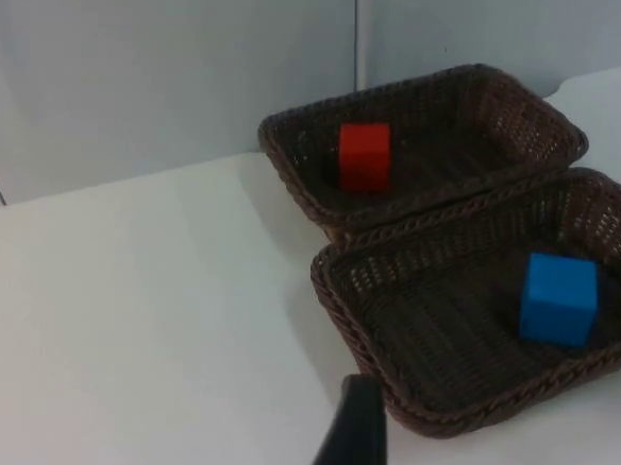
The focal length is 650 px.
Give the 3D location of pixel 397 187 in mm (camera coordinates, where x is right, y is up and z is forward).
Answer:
(90, 47, 672)

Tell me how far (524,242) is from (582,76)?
1.163 feet

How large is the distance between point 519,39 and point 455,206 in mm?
314

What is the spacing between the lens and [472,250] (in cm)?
59.0

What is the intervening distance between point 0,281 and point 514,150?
53.2 cm

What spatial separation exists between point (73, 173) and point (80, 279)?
139 millimetres

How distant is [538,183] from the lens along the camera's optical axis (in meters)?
0.589

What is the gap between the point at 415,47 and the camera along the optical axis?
2.417 ft

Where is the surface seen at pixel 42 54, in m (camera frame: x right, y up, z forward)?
(-0.246, 0.163, 0.610)

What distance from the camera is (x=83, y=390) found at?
1.733 feet

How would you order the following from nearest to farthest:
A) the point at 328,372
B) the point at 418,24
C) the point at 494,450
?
the point at 494,450 → the point at 328,372 → the point at 418,24

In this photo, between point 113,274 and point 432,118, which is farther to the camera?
point 432,118

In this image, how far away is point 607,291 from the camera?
562 mm

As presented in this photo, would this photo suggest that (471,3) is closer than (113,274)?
No

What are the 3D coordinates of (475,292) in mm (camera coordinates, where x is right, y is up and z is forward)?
(144, -52, 566)

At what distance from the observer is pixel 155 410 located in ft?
1.677

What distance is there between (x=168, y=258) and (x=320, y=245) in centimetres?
14.8

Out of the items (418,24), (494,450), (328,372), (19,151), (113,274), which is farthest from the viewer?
(418,24)

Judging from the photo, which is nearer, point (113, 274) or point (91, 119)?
point (113, 274)

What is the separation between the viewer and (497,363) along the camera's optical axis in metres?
0.511

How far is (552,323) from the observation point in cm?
50.7

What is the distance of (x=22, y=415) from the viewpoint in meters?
0.513

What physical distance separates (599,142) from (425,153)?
203mm
